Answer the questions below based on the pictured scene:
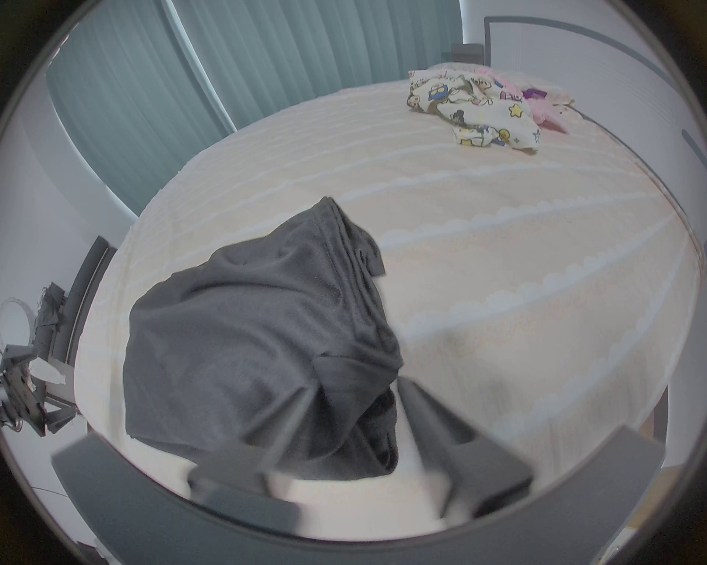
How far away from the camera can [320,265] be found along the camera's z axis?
15.9 cm

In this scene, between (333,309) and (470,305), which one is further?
(333,309)

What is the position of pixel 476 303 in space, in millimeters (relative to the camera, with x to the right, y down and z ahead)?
(84, 14, 115)

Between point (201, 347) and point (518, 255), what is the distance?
0.296m

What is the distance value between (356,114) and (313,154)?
23.6 cm

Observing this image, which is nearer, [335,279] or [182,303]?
[335,279]

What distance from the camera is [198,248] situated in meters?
0.228

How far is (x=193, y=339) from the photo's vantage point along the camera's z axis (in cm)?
15.6

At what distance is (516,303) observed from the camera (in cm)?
10.7

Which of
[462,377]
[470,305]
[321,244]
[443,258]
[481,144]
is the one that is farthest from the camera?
[481,144]

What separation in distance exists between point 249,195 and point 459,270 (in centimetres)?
30.6

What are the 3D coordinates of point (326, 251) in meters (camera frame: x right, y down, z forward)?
(-0.022, -0.028, 0.161)

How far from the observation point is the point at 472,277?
0.409 feet

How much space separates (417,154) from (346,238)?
17.4 cm

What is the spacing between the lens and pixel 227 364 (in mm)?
142

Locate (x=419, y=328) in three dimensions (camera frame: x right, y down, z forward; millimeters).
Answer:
(43, 29, 117)

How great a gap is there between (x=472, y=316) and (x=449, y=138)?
28.6 cm

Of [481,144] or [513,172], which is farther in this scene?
[481,144]

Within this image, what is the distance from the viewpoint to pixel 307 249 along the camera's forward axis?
0.163m

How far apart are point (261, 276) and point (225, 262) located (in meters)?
0.062

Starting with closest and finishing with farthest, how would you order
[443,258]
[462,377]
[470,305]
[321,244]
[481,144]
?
1. [462,377]
2. [470,305]
3. [443,258]
4. [321,244]
5. [481,144]

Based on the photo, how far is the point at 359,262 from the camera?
0.159 metres

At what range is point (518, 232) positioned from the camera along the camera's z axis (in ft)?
0.434
